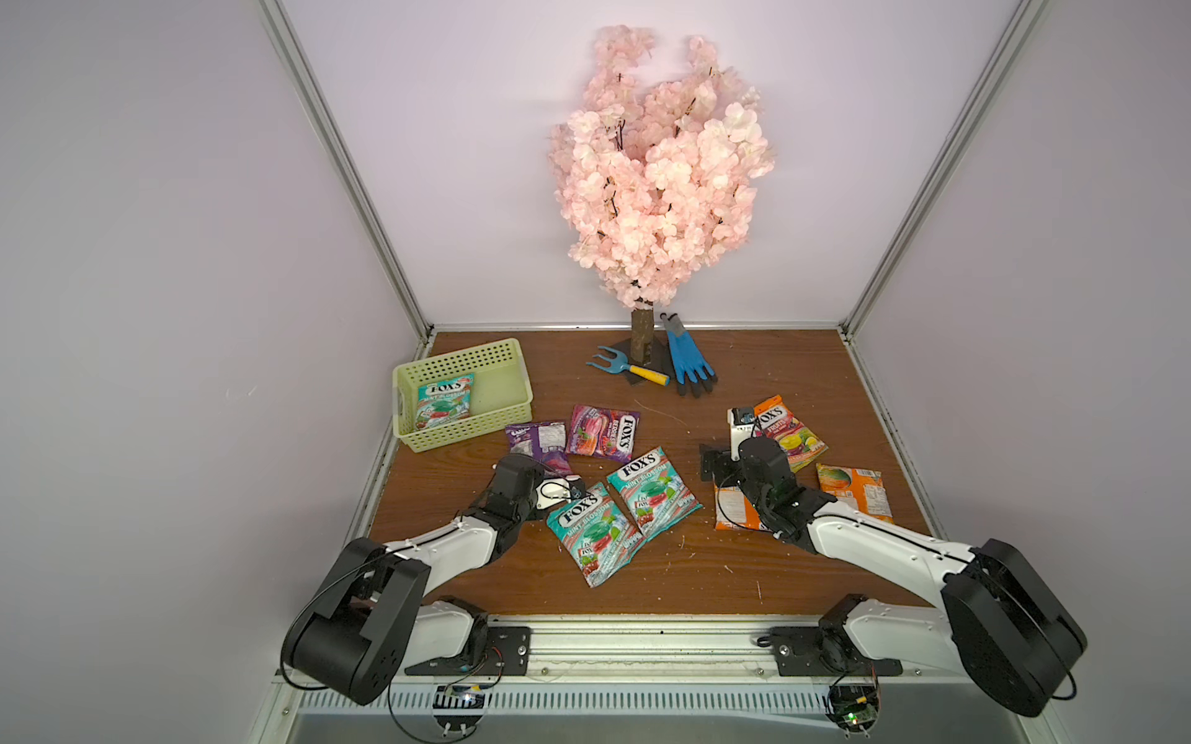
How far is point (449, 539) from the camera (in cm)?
56.4
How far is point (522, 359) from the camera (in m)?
1.06
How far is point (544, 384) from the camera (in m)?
1.12
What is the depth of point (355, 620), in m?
0.44
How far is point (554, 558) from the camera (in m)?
0.85
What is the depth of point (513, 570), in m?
0.84
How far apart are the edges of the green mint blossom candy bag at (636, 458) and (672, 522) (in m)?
0.14
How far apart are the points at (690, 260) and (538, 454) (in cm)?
51.1
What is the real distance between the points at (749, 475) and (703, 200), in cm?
42.9
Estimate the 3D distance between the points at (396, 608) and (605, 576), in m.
0.45
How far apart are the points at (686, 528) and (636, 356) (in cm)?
43.7
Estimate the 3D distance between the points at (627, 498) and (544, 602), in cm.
24.1
